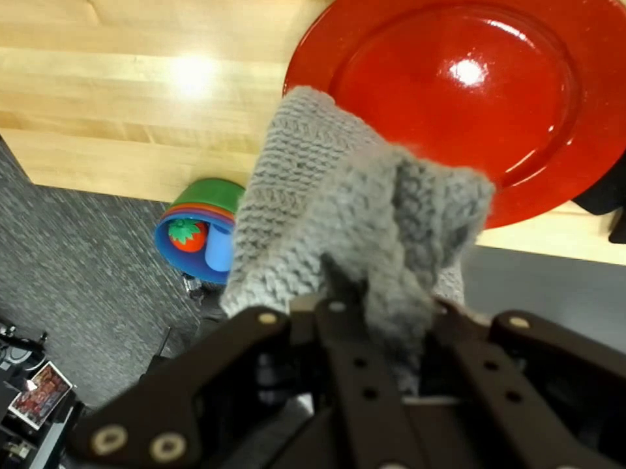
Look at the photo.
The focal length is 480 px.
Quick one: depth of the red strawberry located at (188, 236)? 50.9 cm
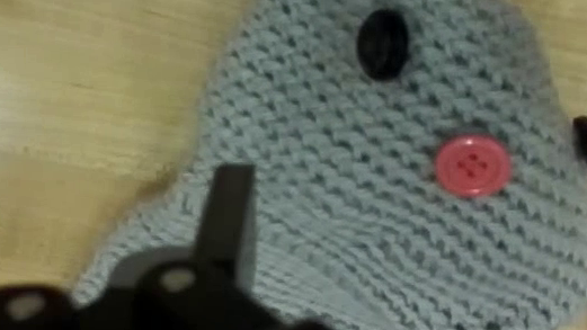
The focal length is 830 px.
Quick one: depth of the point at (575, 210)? 23.1 cm
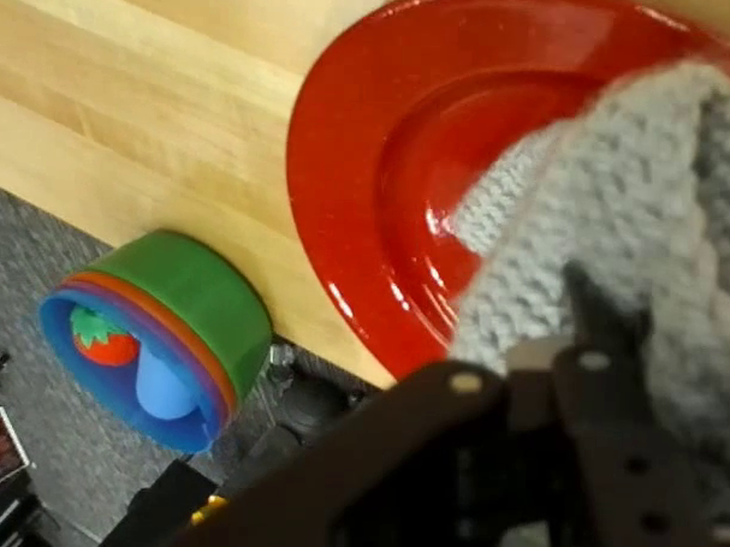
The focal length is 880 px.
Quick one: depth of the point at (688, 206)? 12.7 cm
